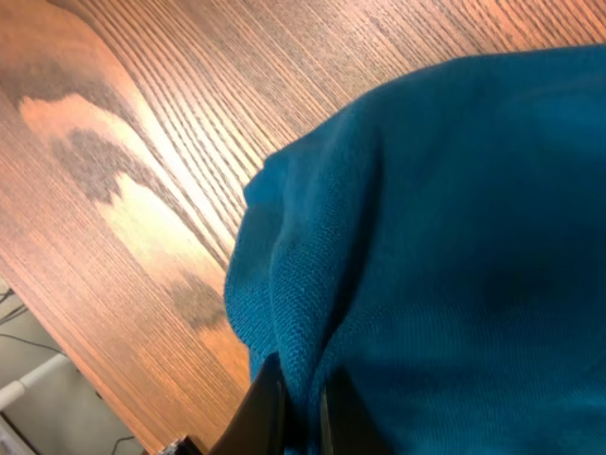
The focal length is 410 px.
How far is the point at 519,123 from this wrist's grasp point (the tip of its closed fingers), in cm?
18.6

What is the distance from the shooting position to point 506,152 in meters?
0.217

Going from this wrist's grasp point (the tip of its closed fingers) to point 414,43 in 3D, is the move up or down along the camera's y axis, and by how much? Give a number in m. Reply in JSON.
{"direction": "up", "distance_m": 0.129}

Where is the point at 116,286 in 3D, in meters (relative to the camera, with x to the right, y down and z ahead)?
(-0.150, 0.047, 0.331)

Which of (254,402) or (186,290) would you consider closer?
(254,402)

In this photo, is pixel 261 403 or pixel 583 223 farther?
pixel 583 223

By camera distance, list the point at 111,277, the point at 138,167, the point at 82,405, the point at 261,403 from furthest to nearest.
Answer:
the point at 82,405 > the point at 111,277 > the point at 138,167 > the point at 261,403

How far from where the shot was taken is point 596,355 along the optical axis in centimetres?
21.8

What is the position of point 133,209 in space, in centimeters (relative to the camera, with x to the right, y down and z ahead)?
(-12.5, -1.4, 30.3)

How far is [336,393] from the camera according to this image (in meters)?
0.072

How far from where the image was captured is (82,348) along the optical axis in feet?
1.207

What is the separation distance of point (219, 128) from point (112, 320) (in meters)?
0.195

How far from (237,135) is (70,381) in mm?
1377

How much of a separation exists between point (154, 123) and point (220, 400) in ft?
0.713

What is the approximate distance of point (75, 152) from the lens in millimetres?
307

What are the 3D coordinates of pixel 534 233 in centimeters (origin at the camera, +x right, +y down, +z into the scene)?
(12.5, 0.3, 21.9)

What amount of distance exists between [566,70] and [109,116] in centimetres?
28.0

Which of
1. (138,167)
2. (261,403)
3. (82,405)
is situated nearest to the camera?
(261,403)

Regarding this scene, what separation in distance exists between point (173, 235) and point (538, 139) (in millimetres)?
239

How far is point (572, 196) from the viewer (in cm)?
21.6

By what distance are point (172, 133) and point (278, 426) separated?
0.797ft

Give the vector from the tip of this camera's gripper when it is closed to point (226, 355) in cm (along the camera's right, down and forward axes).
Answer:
(-5.8, 6.4, 21.7)

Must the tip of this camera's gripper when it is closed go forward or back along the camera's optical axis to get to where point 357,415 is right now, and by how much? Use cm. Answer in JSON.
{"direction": "back", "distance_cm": 3.1}

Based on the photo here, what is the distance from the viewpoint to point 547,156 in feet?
0.701

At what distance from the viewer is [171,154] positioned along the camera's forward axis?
0.914 feet

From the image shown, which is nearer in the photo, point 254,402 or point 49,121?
point 254,402

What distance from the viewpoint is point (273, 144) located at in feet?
0.826
